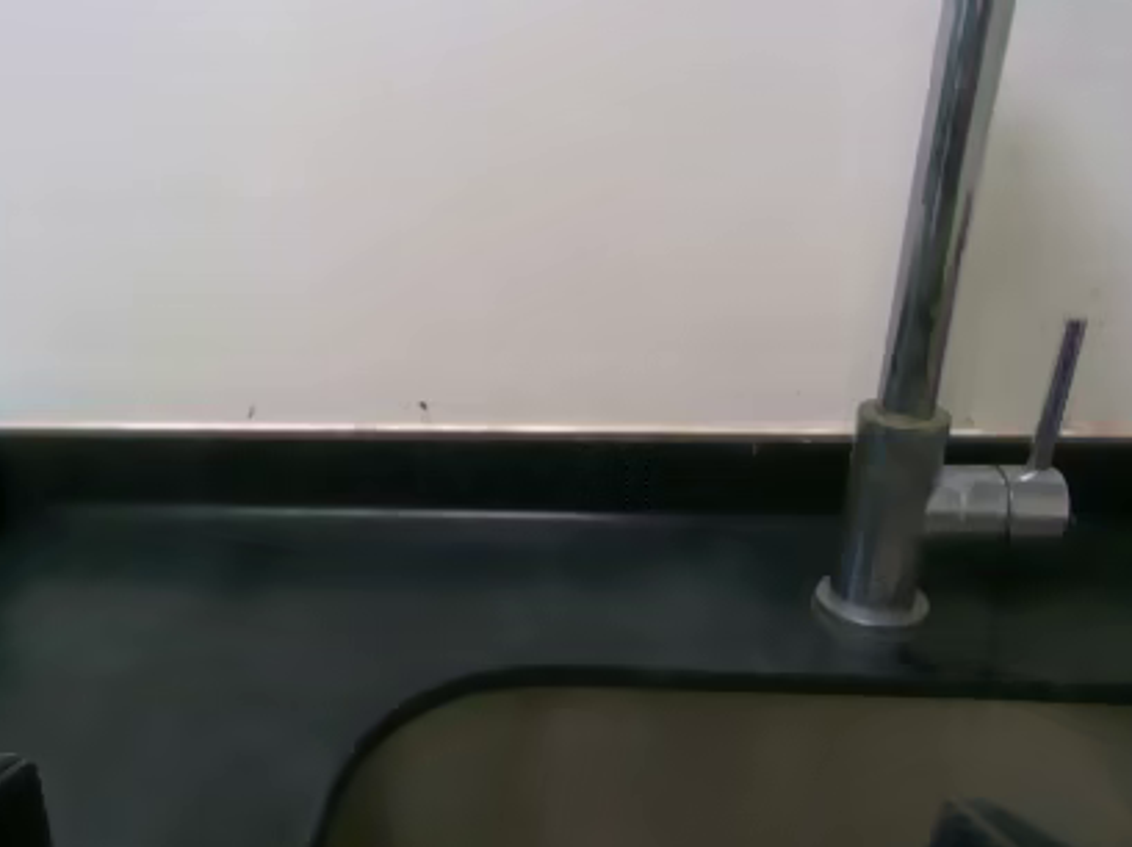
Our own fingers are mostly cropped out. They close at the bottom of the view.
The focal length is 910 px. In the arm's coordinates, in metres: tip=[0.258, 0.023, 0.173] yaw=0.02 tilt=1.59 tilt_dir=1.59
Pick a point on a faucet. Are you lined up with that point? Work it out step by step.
Faucet: pixel (925, 330)
Spot straight below the gripper: below the picture
Error right in the picture: about 0.171 m
Error up in the picture: about 0.288 m
Picture right, in the arm's axes = (cos(yaw), sin(yaw)) = (cos(0.02), sin(0.02)) = (1.000, 0.020)
Picture up, in the arm's axes = (-sin(yaw), cos(yaw)) = (-0.020, 1.000)
Move = error right * picture right + error up * picture up = 0.171 * (1.000, 0.020) + 0.288 * (-0.020, 1.000) = (0.165, 0.291) m
Goal = tip + move = (0.258, 0.023) + (0.165, 0.291) = (0.423, 0.314) m
Distance to move = sqrt(0.165^2 + 0.291^2) = 0.335 m
Lined up (within 0.02 m)? 0.335 >= 0.02, so no
